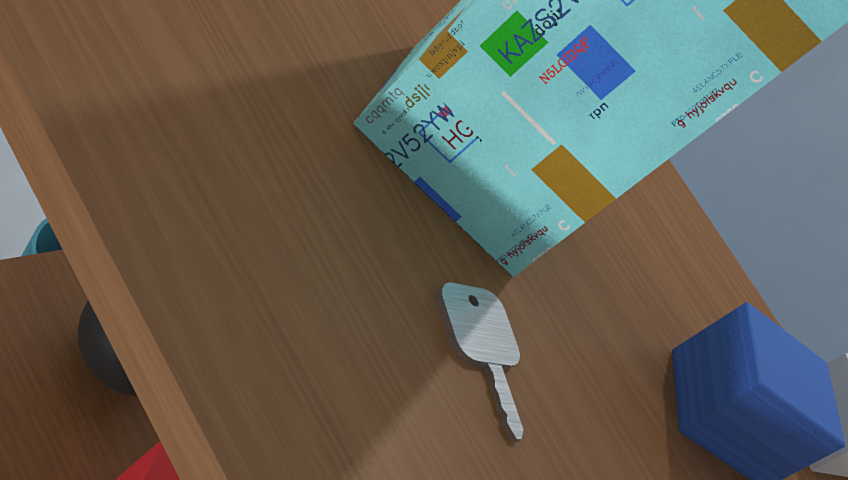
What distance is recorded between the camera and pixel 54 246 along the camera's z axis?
0.825m

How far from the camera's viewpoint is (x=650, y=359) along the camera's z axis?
15.70 inches

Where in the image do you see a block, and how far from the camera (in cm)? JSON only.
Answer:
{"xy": [755, 396], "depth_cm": 36.9}

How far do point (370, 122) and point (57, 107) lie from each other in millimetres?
104

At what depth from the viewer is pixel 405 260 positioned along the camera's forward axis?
1.108 ft

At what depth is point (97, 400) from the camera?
53.5 centimetres

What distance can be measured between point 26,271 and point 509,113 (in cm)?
30.1

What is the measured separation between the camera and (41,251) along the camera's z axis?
0.821 meters

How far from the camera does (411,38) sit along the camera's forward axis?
0.413 m

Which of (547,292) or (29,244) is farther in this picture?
(29,244)

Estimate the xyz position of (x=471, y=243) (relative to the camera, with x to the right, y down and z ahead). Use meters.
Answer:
(0.015, 0.001, 0.366)

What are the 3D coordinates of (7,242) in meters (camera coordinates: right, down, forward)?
(-0.310, 0.002, 0.872)

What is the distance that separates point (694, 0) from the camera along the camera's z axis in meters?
0.308

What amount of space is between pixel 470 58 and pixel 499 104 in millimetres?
16

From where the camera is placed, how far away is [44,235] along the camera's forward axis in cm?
80.5

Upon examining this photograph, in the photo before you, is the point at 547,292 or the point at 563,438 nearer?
the point at 563,438

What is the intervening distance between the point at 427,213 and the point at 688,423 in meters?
0.112

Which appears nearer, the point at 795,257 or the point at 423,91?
the point at 423,91
